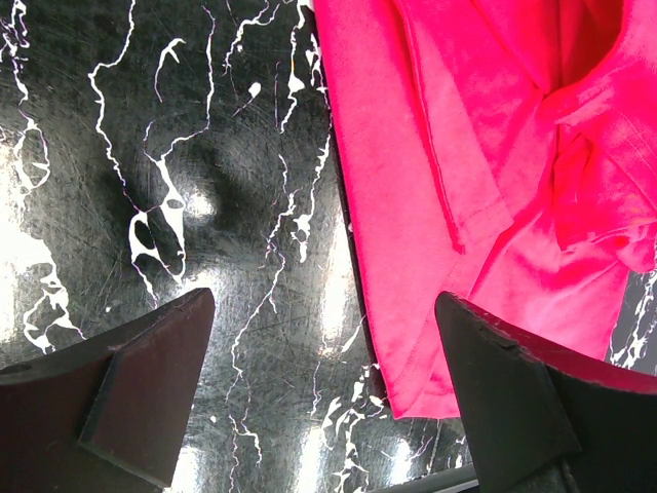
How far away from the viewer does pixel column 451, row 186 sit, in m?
The depth of pixel column 451, row 186 is 0.246 m.
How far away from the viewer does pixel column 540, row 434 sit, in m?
The depth of pixel column 540, row 434 is 0.078 m.
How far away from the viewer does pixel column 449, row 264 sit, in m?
The depth of pixel column 449, row 264 is 0.266 m.
